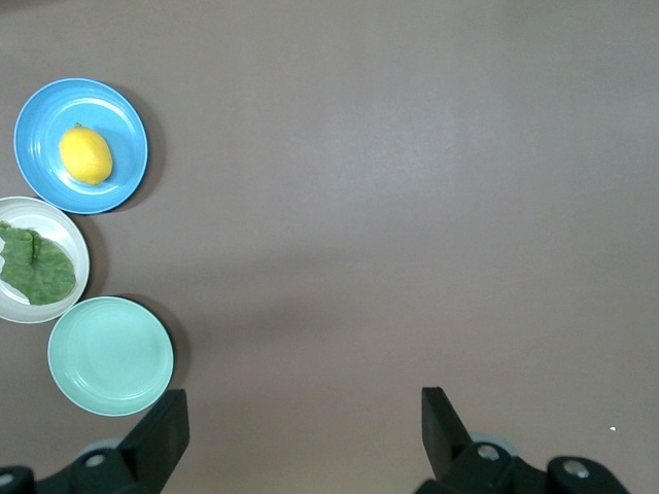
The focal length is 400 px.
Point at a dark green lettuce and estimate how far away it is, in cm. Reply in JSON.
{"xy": [37, 268], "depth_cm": 62.2}
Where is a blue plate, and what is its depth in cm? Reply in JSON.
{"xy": [65, 103], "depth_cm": 59.4}
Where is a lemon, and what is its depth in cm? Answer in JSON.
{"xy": [85, 154], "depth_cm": 55.6}
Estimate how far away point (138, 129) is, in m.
0.592
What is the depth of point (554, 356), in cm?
65.9
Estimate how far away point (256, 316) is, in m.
0.648
